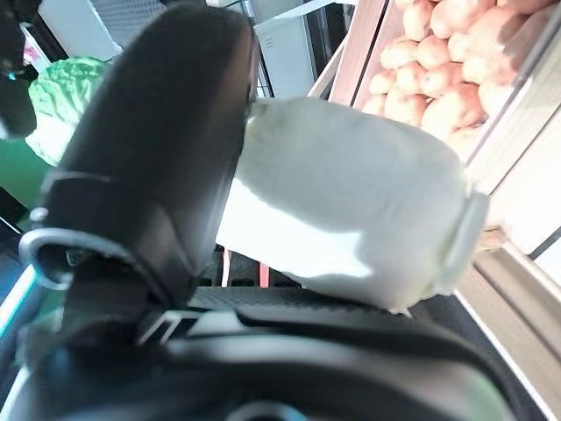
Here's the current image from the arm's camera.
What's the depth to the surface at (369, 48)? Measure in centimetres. 56.0 cm.
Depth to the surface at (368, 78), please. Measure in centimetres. I'd say 58.4 cm.
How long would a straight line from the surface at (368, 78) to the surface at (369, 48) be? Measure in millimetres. About 57 mm, straight-line.
